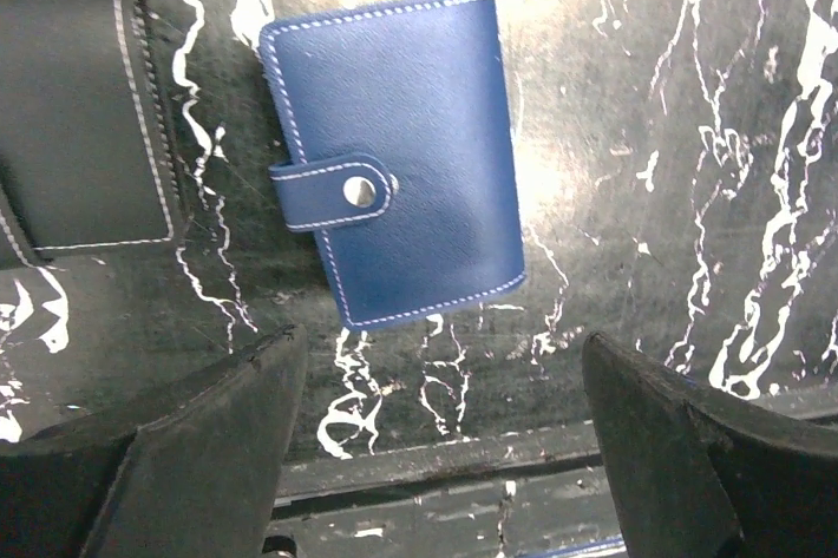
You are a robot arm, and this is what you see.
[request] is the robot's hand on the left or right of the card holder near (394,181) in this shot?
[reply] right
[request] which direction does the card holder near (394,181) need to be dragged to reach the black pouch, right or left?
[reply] left
